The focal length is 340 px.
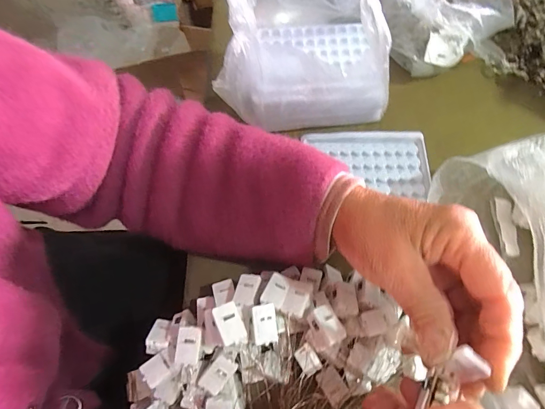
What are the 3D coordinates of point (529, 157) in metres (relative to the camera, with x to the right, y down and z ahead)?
(0.206, -0.038, 0.254)

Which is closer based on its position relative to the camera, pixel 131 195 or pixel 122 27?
pixel 131 195

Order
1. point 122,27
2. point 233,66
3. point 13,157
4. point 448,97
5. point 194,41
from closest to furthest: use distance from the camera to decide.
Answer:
point 13,157
point 233,66
point 448,97
point 194,41
point 122,27

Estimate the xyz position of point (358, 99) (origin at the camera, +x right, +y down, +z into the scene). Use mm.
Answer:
(82, -100, 317)

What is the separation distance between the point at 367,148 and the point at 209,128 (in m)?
0.167

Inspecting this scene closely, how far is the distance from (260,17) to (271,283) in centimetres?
30.3

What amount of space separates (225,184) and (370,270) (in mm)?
118

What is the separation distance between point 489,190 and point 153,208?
0.308 m

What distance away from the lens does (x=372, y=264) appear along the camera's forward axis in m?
0.196

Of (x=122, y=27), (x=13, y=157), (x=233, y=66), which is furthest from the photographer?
(x=122, y=27)

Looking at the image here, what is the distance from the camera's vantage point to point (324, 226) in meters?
0.231

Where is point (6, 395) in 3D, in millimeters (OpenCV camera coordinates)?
(-156, 113, 216)

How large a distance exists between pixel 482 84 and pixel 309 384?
1.219ft

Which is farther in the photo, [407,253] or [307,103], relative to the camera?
[307,103]

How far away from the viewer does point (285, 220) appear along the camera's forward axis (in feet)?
0.778

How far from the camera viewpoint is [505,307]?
16.1 cm

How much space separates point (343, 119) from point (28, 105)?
259 mm

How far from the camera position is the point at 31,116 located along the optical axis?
0.218 m

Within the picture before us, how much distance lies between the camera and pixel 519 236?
0.995 ft

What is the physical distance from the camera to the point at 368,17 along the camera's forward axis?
0.797 feet

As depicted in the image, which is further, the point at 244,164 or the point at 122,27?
the point at 122,27

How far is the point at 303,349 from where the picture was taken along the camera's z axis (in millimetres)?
248

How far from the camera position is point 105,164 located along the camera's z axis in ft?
0.885
